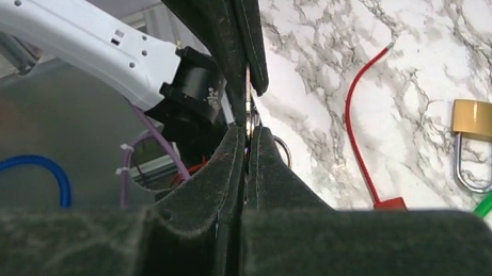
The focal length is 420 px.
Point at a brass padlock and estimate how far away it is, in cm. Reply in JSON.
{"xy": [477, 119], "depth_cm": 49.1}
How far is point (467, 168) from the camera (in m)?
0.476
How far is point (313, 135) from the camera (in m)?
0.533
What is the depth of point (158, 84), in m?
0.411
